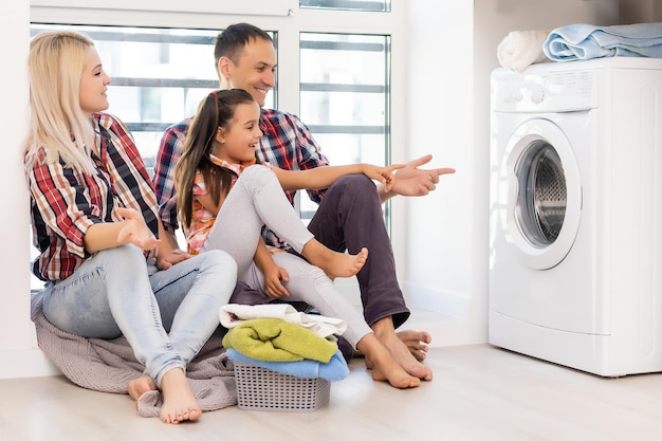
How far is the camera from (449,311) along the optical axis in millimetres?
3133

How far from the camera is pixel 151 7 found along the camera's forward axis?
10.5 ft

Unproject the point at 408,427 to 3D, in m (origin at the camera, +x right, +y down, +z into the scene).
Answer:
(0.16, 0.42, 1.94)

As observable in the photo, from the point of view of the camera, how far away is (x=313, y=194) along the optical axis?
9.31ft

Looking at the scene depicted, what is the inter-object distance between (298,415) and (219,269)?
1.42ft

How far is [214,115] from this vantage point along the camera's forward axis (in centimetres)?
255

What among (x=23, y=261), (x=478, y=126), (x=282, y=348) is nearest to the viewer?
(x=282, y=348)

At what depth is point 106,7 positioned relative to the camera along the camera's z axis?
316 centimetres

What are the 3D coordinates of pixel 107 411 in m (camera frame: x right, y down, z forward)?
(-0.49, 0.42, 2.08)

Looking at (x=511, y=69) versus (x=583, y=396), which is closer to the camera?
(x=583, y=396)

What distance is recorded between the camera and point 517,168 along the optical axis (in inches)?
109

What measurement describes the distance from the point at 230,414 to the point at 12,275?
2.38 feet

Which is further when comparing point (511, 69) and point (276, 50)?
point (276, 50)

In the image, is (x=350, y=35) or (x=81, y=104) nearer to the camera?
(x=81, y=104)

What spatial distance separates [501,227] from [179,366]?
3.77 feet

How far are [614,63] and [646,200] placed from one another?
37cm

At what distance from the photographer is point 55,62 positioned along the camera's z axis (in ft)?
7.79

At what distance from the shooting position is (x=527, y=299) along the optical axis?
271 cm

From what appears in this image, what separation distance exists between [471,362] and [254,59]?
107 centimetres

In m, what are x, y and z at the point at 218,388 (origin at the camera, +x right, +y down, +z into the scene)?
(-0.26, 0.39, 2.19)

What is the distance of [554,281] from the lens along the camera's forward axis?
102 inches

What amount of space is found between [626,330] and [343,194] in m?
0.82

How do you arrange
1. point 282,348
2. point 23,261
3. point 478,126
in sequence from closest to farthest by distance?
point 282,348
point 23,261
point 478,126
